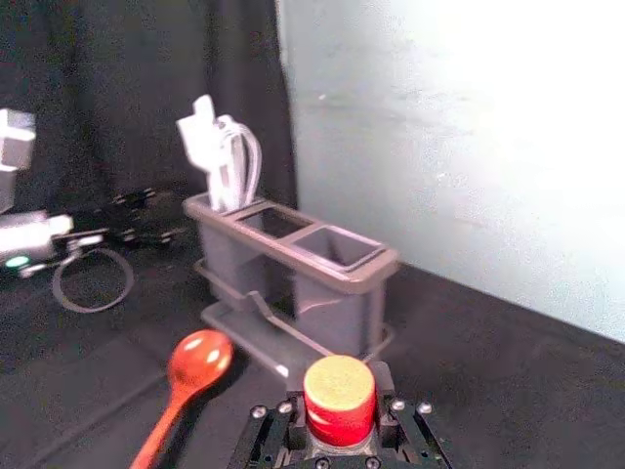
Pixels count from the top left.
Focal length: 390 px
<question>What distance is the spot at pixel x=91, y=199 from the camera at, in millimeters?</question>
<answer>about 884 mm</answer>
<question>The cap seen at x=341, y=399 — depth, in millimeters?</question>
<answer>about 123 mm</answer>
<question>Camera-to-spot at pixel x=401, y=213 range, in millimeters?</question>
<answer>about 947 mm</answer>
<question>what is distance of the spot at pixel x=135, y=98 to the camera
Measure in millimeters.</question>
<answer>about 872 mm</answer>
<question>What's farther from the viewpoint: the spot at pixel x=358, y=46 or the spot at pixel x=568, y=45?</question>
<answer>the spot at pixel x=358, y=46</answer>
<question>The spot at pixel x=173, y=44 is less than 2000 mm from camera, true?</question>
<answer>yes</answer>
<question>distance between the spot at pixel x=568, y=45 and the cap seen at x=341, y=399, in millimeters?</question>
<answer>about 729 mm</answer>
